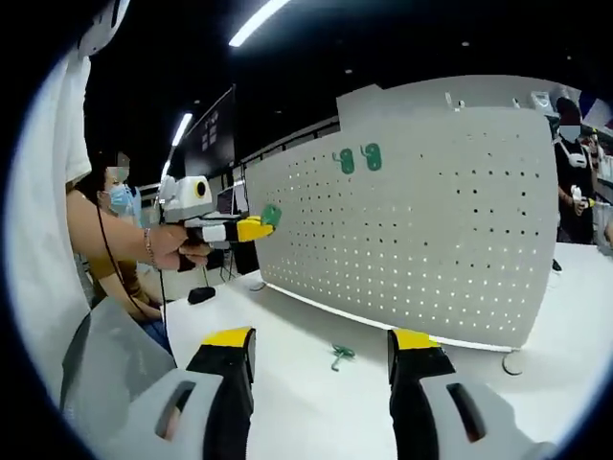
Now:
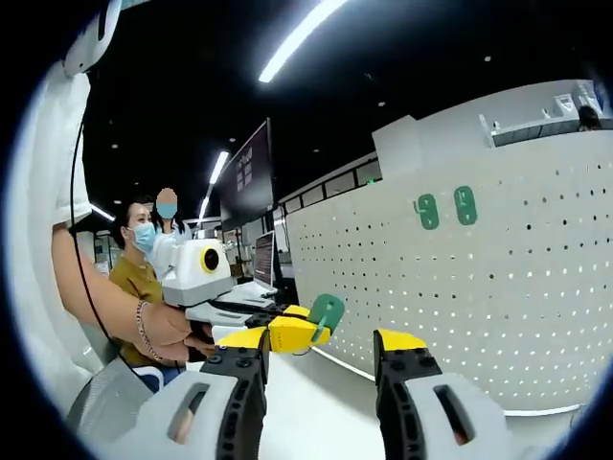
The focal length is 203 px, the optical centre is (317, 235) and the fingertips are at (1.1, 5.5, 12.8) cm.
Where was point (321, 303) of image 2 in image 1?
[268, 210]
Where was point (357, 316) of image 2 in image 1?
[308, 258]
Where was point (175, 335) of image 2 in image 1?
[174, 244]
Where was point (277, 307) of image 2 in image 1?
[241, 217]
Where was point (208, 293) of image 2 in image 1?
[198, 211]
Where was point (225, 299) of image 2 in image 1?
[208, 216]
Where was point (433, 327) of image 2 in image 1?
[380, 267]
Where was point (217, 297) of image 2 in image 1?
[203, 215]
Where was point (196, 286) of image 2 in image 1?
[191, 206]
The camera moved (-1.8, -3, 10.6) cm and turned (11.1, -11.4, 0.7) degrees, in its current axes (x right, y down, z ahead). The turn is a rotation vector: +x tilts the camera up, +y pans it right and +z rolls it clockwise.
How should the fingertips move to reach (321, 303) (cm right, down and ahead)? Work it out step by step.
In image 1: (268, 210)
Lens distortion: too large to triangulate
Depth by eye ≈ 15.7 cm
Right of the camera ≈ 0.3 cm
Down from the camera ≈ 5.5 cm
From the fingertips = (right, down, depth) - fingertips = (0.3, 5.5, 15.7) - (1.1, 5.5, 12.8) = (-0.8, 0.0, 2.9) cm
Between the fingers? no
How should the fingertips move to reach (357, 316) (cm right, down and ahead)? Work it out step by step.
In image 1: (308, 258)
Lens distortion: too large to triangulate
Depth by eye ≈ 35.2 cm
Right of the camera ≈ 7.5 cm
Down from the camera ≈ 15.2 cm
From the fingertips = (right, down, depth) - fingertips = (7.5, 15.2, 35.2) - (1.1, 5.5, 12.8) = (6.4, 9.7, 22.4) cm
Between the fingers? no
